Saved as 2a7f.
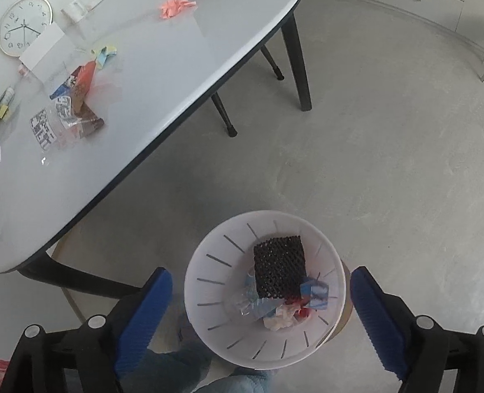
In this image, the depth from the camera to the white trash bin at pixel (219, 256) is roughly 18 in.
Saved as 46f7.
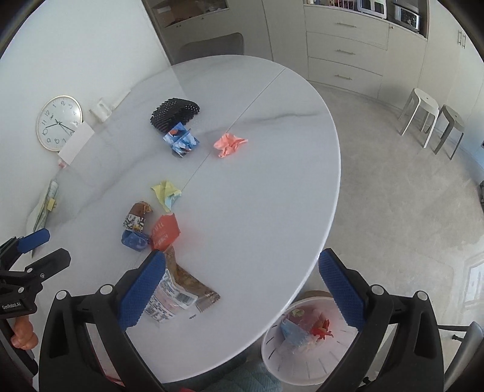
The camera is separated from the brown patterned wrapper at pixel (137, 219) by 11 in.
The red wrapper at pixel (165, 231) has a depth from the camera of 10 in.
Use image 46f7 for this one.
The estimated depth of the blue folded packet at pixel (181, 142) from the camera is 14 in.
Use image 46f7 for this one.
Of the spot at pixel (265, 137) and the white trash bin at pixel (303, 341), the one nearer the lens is the spot at pixel (265, 137).
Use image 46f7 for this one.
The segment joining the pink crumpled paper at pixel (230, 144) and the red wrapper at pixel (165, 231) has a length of 7 in.
